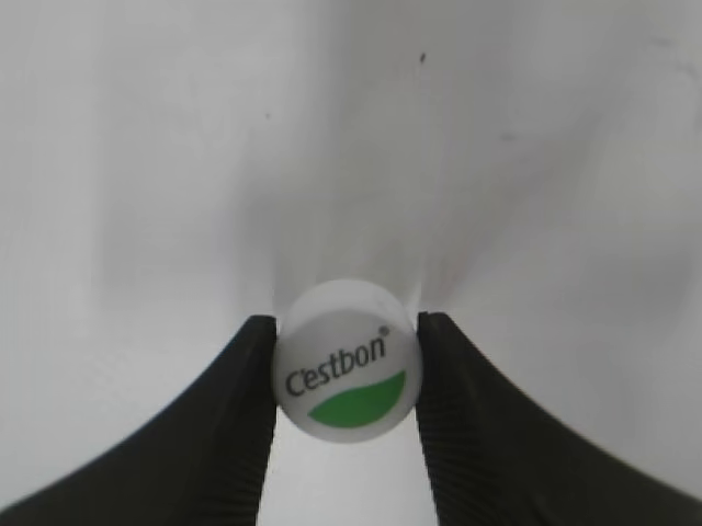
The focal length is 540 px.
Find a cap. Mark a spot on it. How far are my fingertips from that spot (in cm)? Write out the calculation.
Where the fingertips would meet: pixel (348, 355), depth ≈ 12.1 cm
Cap: pixel (348, 374), depth ≈ 10.5 cm
Forward = object depth - fingertip depth = 10.5 - 12.1 = -1.6 cm
Right of the fingertips ≈ 0.0 cm
Down from the fingertips ≈ 0.0 cm
Total distance = √(forward² + right² + down²) = √((-1.6)² + 0.0² + 0.0²) = 1.6 cm
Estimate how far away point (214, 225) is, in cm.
12.6
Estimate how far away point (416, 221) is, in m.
0.125
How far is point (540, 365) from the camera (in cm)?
13.5
